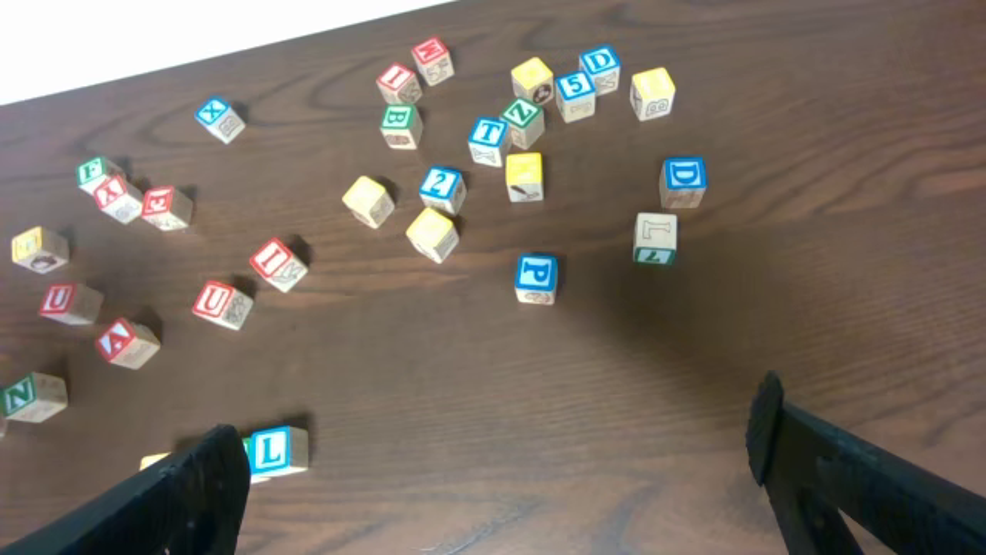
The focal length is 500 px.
the yellow block located at (652, 82) camera depth	17.5 in
the yellow cube located at (433, 236) real width	1.5 in
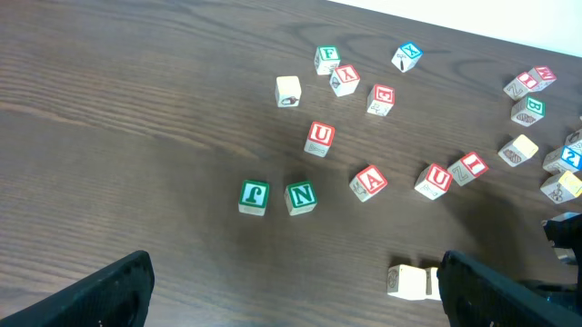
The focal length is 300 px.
the green-faced cube located at (253, 199) camera depth	12.9 in
the green-faced cube located at (253, 199) real width	1.2 in
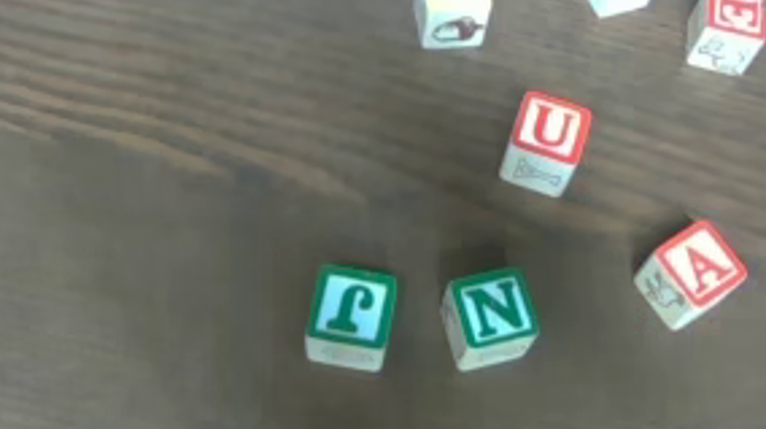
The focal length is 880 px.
the green-faced cube located at (349, 322) camera depth	12.9 in
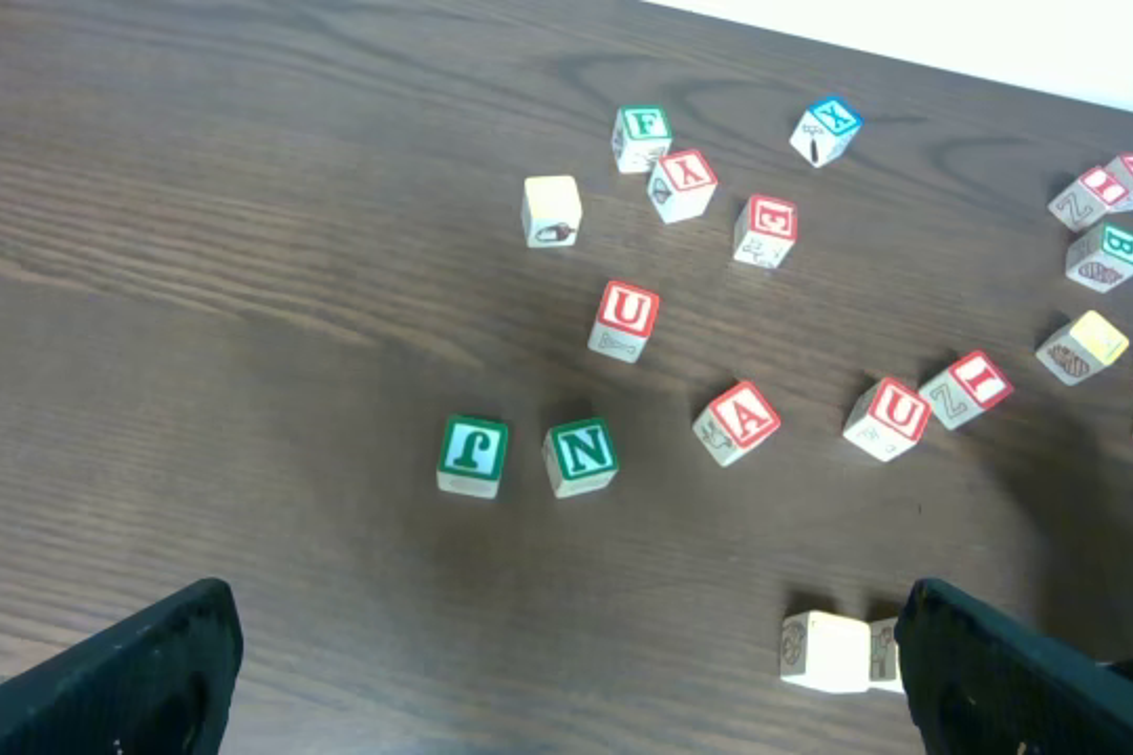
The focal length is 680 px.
the green-faced cube located at (477, 437) camera depth	13.1 in
